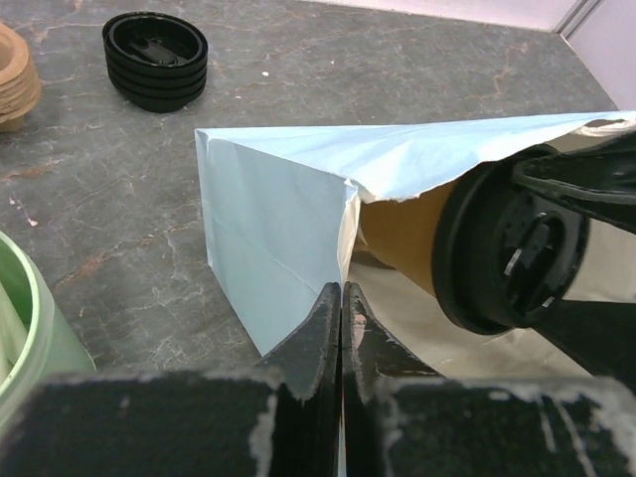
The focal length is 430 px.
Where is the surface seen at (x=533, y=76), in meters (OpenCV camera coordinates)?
(0.362, -0.273, 0.695)

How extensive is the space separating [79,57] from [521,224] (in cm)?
45.6

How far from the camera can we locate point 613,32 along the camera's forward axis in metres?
0.752

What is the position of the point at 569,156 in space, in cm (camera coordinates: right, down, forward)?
(9.1, -3.0, 14.9)

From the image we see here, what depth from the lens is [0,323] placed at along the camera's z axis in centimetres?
20.4

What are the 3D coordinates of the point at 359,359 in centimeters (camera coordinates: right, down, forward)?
(0.8, 2.3, 8.3)

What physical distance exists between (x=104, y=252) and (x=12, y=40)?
0.170m

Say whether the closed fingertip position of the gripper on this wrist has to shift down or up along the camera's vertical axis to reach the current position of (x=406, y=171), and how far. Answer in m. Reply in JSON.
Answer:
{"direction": "up", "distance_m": 0.039}

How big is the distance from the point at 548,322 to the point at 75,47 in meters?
0.493

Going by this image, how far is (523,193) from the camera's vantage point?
0.159 meters

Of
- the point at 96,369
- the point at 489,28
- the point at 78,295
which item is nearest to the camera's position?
the point at 96,369

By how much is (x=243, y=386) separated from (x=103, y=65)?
501mm

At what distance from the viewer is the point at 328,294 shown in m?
0.129

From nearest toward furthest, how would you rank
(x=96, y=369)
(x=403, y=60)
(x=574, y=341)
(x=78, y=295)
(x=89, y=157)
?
(x=574, y=341) → (x=96, y=369) → (x=78, y=295) → (x=89, y=157) → (x=403, y=60)

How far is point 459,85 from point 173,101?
1.328 feet

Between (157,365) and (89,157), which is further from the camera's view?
(89,157)

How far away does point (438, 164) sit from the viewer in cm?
12.7

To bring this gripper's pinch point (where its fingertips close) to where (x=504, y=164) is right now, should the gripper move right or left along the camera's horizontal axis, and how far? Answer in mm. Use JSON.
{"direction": "right", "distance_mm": 64}

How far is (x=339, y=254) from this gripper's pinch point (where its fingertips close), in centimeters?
1.8

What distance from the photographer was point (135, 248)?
0.361 meters

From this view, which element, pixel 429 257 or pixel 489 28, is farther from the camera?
pixel 489 28

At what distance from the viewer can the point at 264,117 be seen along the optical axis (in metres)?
0.473

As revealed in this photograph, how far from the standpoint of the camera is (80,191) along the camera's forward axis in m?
0.372

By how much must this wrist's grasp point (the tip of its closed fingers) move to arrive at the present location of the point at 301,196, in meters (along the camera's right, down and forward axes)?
(-0.014, -0.034, 0.006)

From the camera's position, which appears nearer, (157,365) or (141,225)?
(157,365)

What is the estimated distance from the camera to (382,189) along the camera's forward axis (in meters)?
0.126

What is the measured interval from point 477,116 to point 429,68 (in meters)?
0.101
